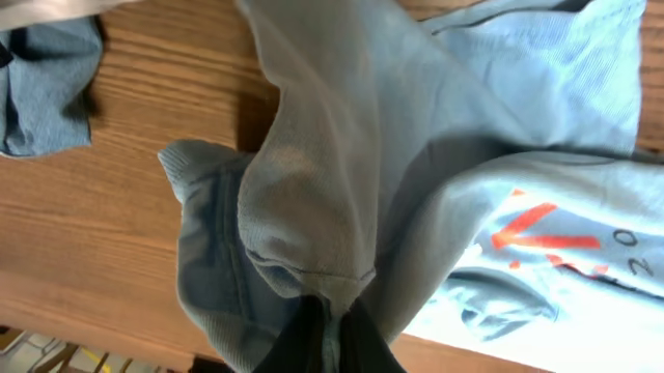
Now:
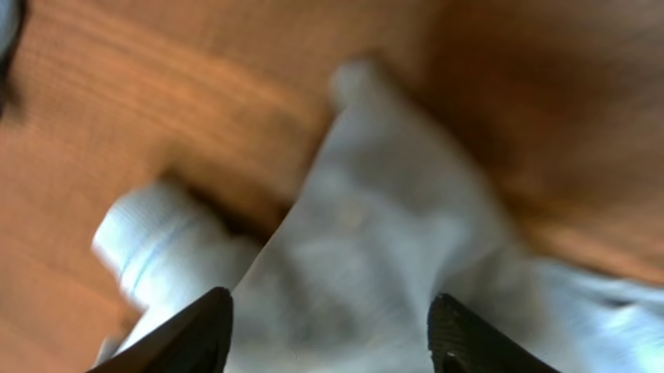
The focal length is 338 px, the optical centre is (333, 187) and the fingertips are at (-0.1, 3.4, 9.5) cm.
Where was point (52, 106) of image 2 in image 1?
[126, 112]
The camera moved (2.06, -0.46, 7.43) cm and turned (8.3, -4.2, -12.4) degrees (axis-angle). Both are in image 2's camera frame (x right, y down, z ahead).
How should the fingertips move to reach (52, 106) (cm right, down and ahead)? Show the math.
In image 1: (126, 112)
Lens distortion: small
Corrected for the turn = (126, 112) rotated by (-8.3, 4.2, 12.4) degrees = (178, 127)
Shift in x = 178 - 52 = 126 px
Pixels from centre = 178 - 333 = -155 px
Depth = (focal length · move right - pixels from centre · move ahead) / shift = (338 · 2.06 - (-155) · 7.43) / 126 = (696.28 - (-1151.65)) / 126 = 1847.93 / 126 = 14.7 cm
Right of the camera ≈ -12.4 cm
Down from the camera ≈ -3.6 cm
From the fingertips = (right, down, depth) - fingertips = (-12.4, -3.6, 14.7) - (-0.1, 3.4, 9.5) = (-12.3, -7.0, 5.2) cm
Between the fingers? no
